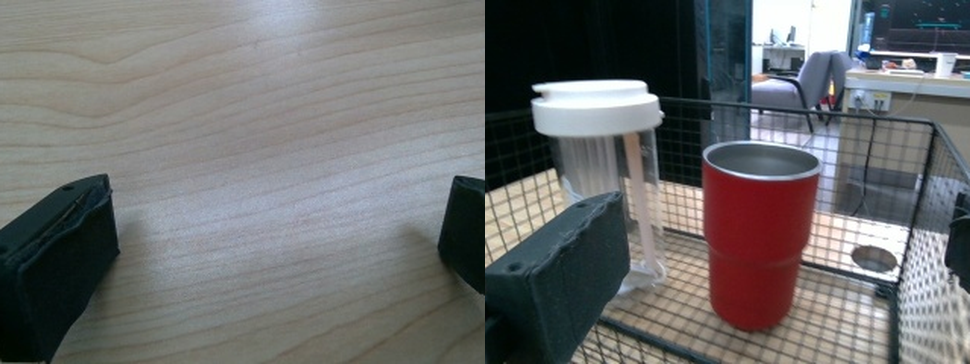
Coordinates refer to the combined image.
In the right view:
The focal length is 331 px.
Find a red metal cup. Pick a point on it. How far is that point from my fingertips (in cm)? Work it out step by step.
Where the fingertips would meet: pixel (784, 201), depth ~ 11.2 cm
Red metal cup: pixel (760, 228), depth ~ 21.1 cm
Ahead = object depth - fingertip depth = 21.1 - 11.2 = 9.9 cm
Right of the fingertips ~ -0.8 cm
Down from the fingertips ~ 2.3 cm
Distance = sqrt(ahead**2 + right**2 + down**2) = sqrt(9.9**2 + (-0.8)**2 + 2.3**2) = 10.2 cm
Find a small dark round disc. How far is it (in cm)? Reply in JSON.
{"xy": [873, 258], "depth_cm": 36.3}
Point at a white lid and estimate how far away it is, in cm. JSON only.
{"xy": [599, 114], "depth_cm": 21.1}
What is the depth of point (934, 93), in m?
1.31
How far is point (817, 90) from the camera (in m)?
3.37
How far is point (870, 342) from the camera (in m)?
0.26
